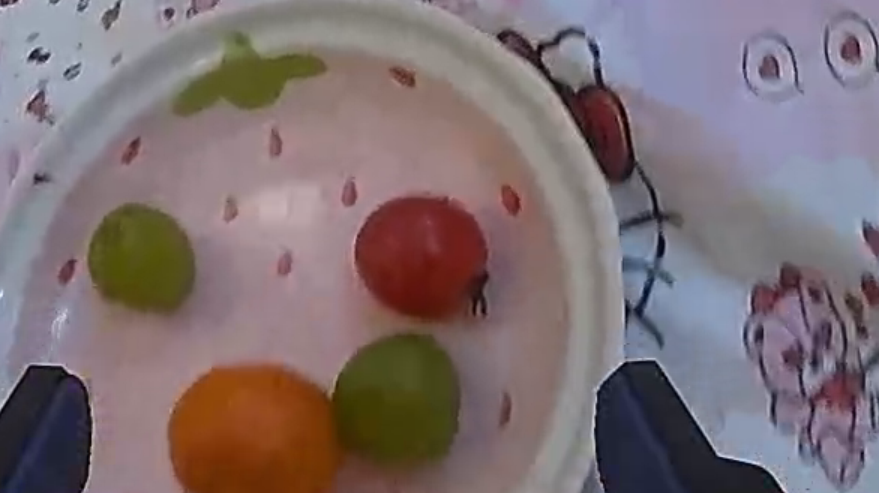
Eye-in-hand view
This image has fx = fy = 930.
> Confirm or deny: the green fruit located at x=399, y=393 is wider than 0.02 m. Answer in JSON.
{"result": true}
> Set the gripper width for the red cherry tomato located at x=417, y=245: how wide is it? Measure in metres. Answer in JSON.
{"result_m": 0.034}
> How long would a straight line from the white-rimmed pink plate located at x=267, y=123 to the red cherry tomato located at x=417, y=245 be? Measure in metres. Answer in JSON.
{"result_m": 0.079}
